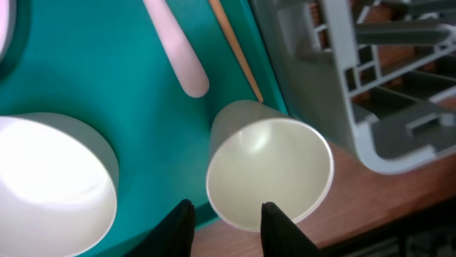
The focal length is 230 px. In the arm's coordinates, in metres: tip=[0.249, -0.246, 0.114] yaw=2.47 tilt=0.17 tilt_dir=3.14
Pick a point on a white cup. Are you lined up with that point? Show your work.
White cup: at (271, 163)
Where the gripper would land: (217, 164)
Gap right in the picture ≈ 0.048 m
Gap up in the picture ≈ -0.026 m
Picture right, in the arm's axes = (cos(yaw), sin(yaw)) = (cos(2.47), sin(2.47)) = (-0.783, 0.622)
Picture up, in the arm's axes = (-sin(yaw), cos(yaw)) = (-0.622, -0.783)
Move = gap right · picture right + gap up · picture up = 0.048 · (-0.783, 0.622) + (-0.026) · (-0.622, -0.783) = (-0.021, 0.050) m
New position = tip + move = (0.249, -0.246) + (-0.021, 0.050) = (0.228, -0.196) m
Distance to move = √((-0.021)² + 0.050²) = 0.054 m
Lined up (within 0.02 m)? 0.054 ≥ 0.02, so no
